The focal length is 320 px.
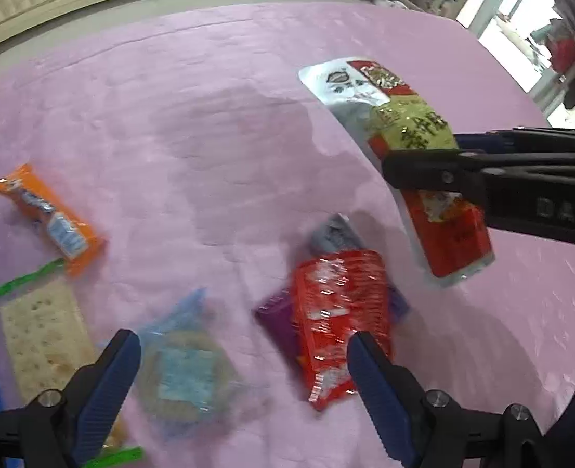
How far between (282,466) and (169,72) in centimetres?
32.3

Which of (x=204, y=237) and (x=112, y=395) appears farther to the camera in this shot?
(x=204, y=237)

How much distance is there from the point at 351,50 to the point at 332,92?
0.692 ft

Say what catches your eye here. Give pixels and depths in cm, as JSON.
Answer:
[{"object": "orange bar", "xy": [49, 218], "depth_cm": 16.2}, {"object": "blue-wrapped biscuit pack", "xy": [184, 366], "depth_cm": 16.3}, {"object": "red snack pack", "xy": [335, 314], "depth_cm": 17.6}]

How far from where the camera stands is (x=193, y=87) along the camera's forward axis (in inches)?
9.91

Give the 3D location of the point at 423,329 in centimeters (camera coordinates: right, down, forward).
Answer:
(9.9, 6.6, 20.7)

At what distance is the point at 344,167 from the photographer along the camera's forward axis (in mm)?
248

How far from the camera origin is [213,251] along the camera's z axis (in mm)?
196

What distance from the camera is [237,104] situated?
252 millimetres

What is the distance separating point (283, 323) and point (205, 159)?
128 millimetres

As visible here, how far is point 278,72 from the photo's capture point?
282mm

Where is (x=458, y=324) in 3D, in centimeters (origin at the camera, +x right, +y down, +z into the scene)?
(13.5, 6.7, 21.6)

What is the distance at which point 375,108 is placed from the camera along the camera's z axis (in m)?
0.17

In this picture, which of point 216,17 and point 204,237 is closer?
point 204,237

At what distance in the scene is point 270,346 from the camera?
0.18 meters

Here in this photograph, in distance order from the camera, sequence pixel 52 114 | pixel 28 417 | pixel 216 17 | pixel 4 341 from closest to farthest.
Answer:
pixel 28 417 < pixel 4 341 < pixel 52 114 < pixel 216 17

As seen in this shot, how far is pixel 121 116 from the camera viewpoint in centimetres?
22.4

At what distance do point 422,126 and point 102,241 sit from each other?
20.2 cm
